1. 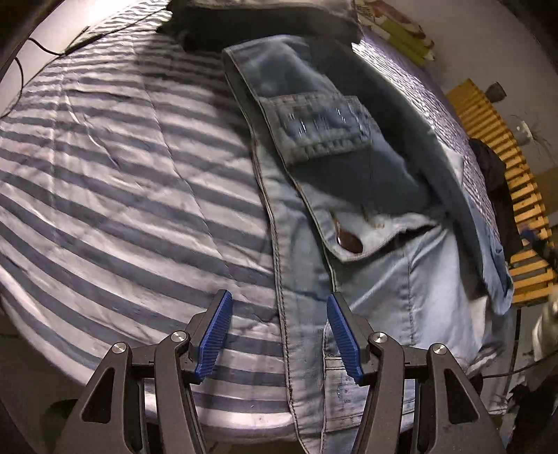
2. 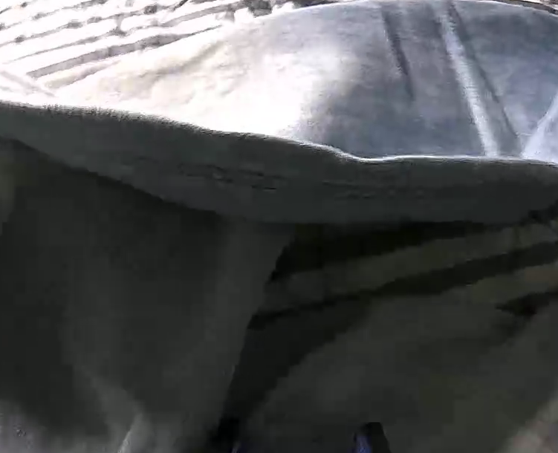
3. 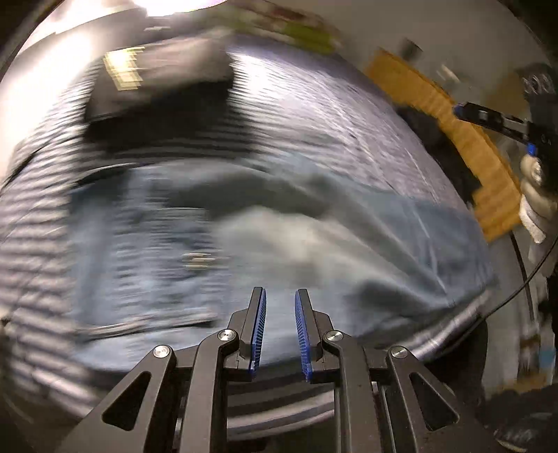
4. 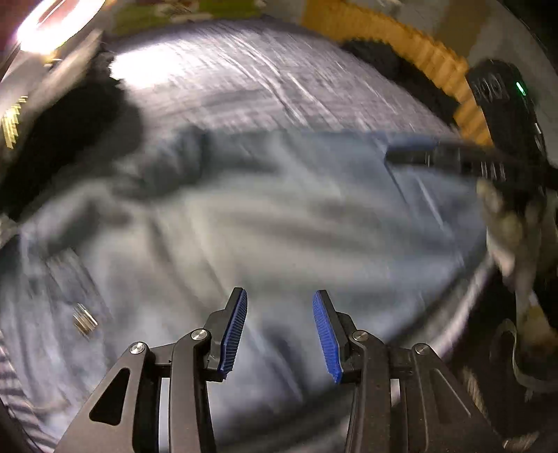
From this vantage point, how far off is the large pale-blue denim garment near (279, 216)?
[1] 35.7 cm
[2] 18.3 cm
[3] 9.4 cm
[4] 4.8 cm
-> 2
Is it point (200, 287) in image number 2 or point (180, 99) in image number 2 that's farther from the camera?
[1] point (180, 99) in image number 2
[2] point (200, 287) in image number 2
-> 1
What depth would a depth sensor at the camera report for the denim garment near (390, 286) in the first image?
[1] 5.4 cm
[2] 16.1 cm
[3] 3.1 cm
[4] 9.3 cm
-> 2
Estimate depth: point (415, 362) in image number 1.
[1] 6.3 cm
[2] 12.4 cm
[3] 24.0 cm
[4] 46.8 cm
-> 1
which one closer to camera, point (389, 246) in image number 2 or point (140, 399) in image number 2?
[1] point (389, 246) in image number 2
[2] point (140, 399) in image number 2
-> 2
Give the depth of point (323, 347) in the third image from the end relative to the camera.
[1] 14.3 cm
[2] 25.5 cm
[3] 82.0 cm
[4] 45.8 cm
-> 1
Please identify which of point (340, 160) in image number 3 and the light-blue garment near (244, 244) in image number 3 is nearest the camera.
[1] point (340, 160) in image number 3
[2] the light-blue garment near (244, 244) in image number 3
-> 2
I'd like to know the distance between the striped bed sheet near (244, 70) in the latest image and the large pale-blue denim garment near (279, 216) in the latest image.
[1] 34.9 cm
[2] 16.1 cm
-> 1
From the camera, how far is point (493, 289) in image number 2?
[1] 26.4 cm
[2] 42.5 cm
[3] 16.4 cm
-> 3
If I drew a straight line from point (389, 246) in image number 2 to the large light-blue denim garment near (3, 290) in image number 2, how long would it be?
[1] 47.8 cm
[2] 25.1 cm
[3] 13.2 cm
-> 3
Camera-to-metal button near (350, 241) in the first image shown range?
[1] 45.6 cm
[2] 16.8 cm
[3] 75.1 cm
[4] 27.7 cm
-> 2
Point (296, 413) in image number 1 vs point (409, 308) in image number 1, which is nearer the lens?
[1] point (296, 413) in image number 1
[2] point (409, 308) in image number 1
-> 1
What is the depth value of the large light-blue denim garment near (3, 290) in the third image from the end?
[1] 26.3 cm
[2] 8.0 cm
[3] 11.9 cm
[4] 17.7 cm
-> 3
